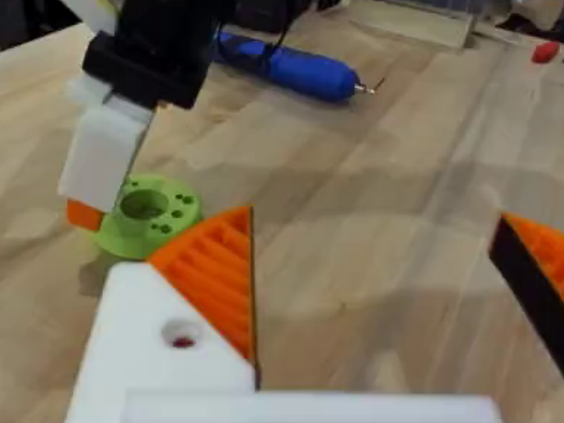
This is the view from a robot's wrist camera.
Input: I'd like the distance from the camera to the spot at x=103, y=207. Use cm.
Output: ~33.9 cm
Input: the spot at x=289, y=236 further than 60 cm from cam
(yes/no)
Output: No
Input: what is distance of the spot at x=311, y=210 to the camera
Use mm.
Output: ~467 mm
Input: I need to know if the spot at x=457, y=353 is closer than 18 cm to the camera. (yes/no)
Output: No
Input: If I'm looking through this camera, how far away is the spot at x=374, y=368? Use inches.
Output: ~13.6 in
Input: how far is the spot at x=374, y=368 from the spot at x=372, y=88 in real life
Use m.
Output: ~0.420 m
